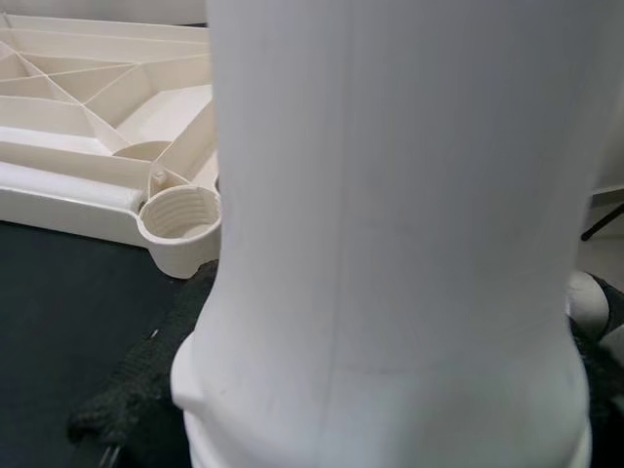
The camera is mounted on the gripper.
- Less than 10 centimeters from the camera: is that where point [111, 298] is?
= No
